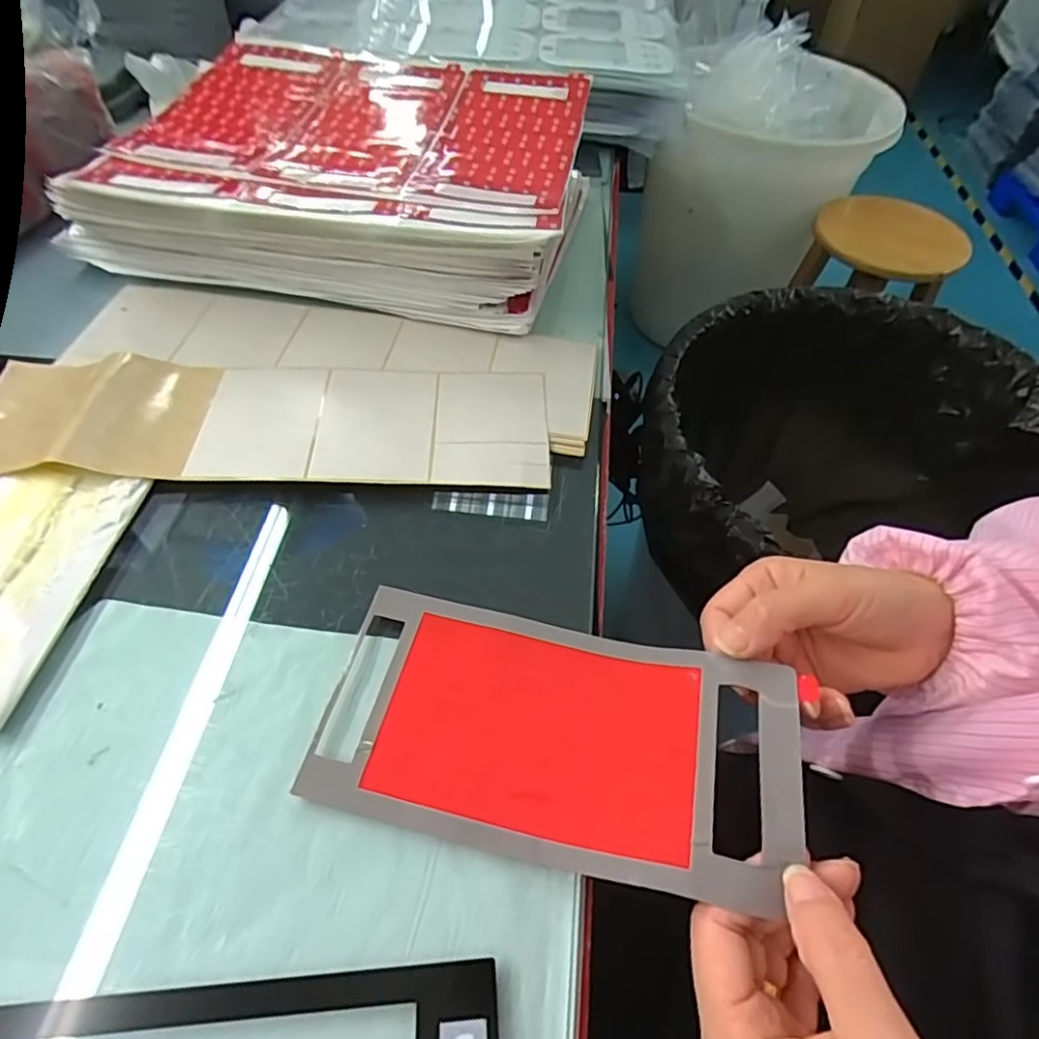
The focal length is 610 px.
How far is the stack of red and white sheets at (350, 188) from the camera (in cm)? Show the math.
Endpoints: (50, 181), (569, 239)
Physical span ≈ 40.4 cm
Apparent span = √((569 - 50)² + (239 - 181)²) = 522 px
Depth = focal length · physical span / apparent span = 610 · 40.4 / 522 = 47.2 cm
